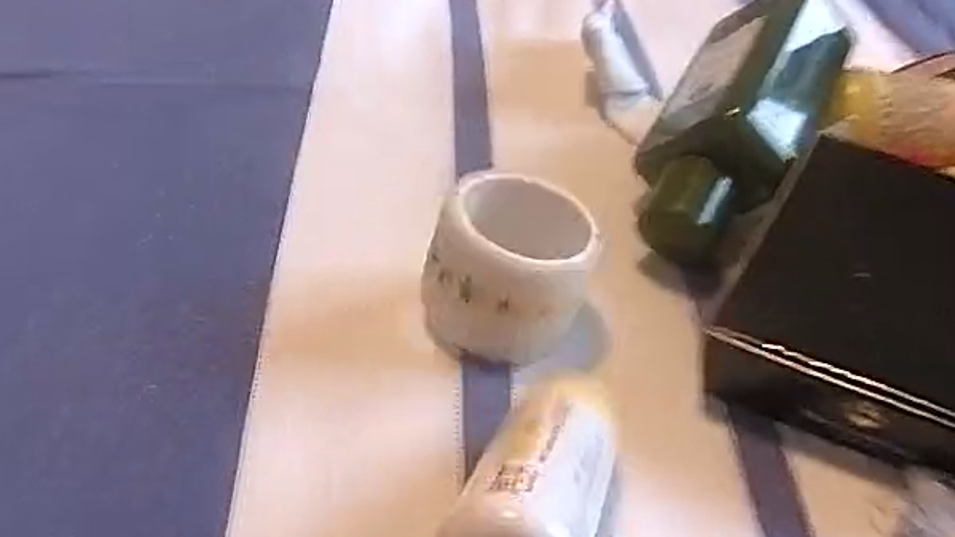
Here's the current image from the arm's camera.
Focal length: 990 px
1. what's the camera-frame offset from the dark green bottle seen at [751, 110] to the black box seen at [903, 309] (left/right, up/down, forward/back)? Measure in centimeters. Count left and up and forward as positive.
(-2.1, -4.6, -3.6)
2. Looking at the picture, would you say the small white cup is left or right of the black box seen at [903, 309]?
left
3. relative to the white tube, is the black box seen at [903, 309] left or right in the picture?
right
